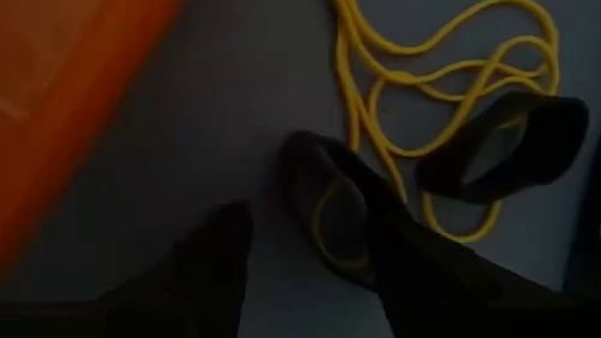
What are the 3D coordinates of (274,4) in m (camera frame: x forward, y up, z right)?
(0.106, 0.046, -0.007)

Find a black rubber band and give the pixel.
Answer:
[331,210]

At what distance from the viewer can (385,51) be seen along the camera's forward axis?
0.396 feet

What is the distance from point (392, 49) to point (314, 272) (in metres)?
0.071

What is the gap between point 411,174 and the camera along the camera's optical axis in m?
0.127

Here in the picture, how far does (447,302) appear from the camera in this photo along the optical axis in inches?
2.71

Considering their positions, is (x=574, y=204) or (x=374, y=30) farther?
(x=574, y=204)

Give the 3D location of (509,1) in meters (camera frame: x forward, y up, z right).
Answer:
(0.141, 0.060, 0.075)

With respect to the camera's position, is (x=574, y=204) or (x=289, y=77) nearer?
(x=289, y=77)

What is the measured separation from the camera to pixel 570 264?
0.159 metres

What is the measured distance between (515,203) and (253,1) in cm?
11.6

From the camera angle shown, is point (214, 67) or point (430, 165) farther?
point (430, 165)

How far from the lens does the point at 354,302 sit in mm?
120

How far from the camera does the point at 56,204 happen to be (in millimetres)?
87

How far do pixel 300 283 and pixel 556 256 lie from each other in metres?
0.107

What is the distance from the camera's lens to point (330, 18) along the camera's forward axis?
0.113 metres

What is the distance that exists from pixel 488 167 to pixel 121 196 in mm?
117

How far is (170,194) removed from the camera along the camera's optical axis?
97mm
